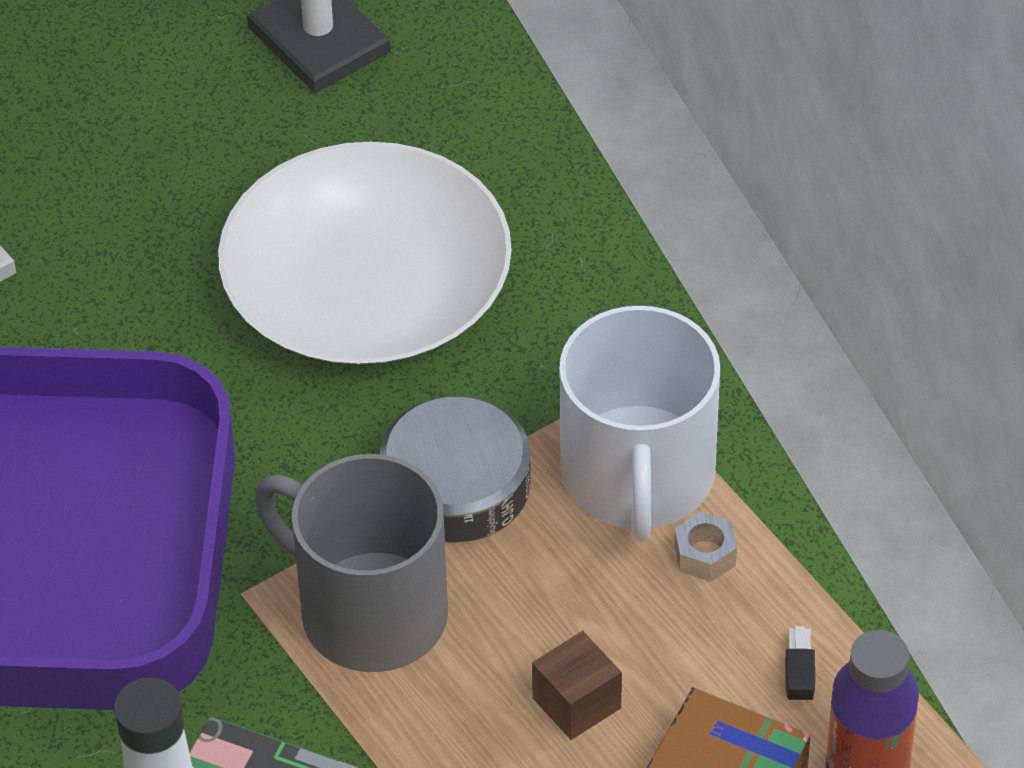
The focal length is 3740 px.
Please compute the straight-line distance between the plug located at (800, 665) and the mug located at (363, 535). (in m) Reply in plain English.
The actual distance between the plug located at (800, 665) and the mug located at (363, 535) is close to 0.25 meters.
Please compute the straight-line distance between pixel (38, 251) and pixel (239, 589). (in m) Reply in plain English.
The actual distance between pixel (38, 251) and pixel (239, 589) is close to 0.28 meters.
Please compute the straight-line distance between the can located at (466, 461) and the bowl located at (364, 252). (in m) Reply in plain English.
The actual distance between the can located at (466, 461) and the bowl located at (364, 252) is close to 0.20 meters.
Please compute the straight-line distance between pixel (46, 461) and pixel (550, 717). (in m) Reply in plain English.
The actual distance between pixel (46, 461) and pixel (550, 717) is close to 0.34 meters.
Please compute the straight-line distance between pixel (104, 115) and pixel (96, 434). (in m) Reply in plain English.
The actual distance between pixel (104, 115) and pixel (96, 434) is close to 0.25 meters.
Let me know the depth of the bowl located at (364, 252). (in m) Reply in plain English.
The bowl located at (364, 252) is at a depth of 2.24 meters.
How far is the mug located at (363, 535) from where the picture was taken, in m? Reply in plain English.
The estimated depth of the mug located at (363, 535) from the camera is 2.09 meters.
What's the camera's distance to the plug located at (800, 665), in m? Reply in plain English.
The estimated depth of the plug located at (800, 665) from the camera is 2.04 meters.
